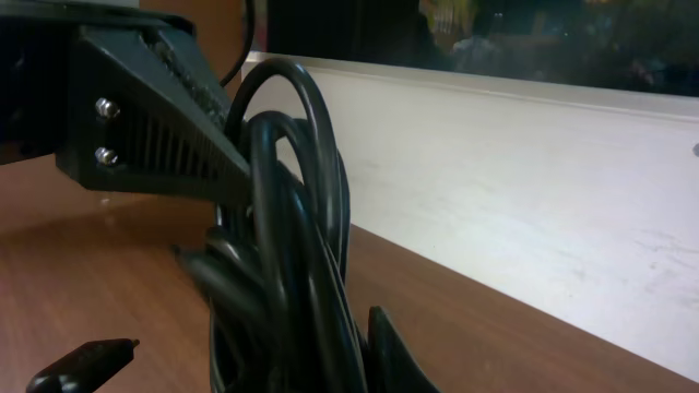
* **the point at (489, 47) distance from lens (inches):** 26.1
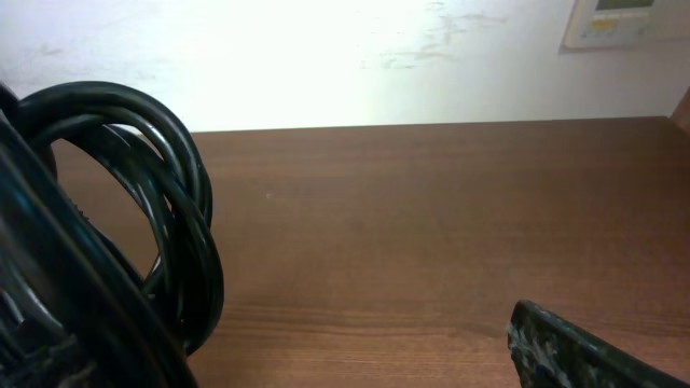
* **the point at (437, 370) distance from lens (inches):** 13.2
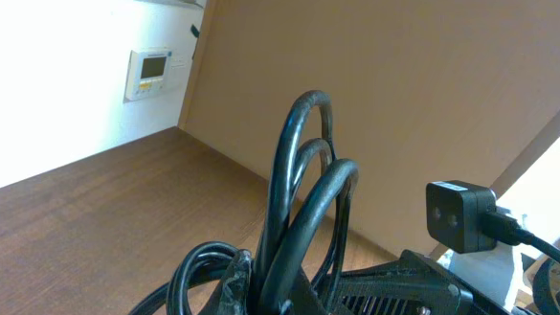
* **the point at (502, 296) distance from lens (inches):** 7.5
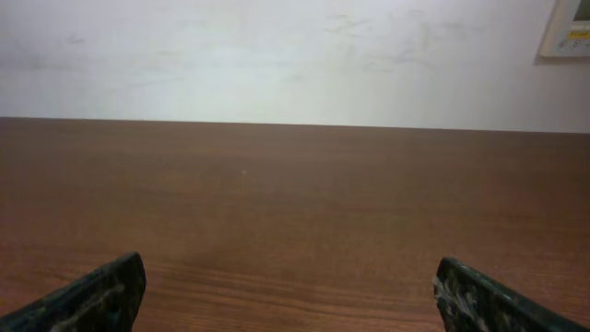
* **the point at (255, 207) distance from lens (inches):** 15.6
